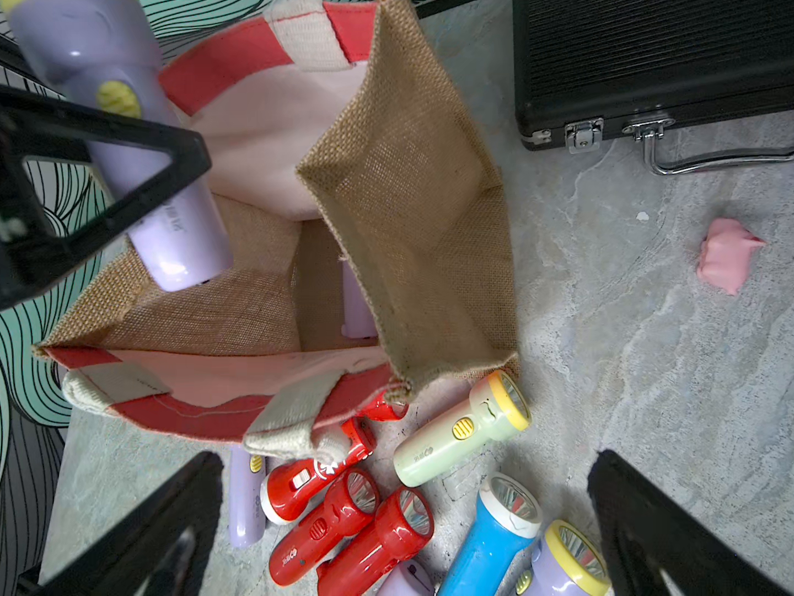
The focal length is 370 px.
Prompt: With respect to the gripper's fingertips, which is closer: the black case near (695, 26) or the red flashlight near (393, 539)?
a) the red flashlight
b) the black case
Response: a)

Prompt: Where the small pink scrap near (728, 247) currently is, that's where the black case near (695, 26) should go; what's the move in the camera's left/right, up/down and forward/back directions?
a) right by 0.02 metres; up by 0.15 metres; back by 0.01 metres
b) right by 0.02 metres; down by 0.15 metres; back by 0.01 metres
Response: b)

